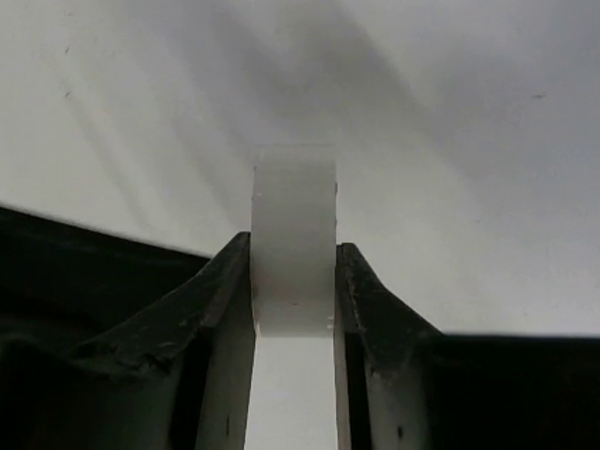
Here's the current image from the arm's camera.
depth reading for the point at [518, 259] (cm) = 25.6
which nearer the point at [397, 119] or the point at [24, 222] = point at [24, 222]
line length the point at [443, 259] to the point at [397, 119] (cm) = 7.4
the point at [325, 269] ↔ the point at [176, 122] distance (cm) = 27.9
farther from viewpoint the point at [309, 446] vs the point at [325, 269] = point at [309, 446]
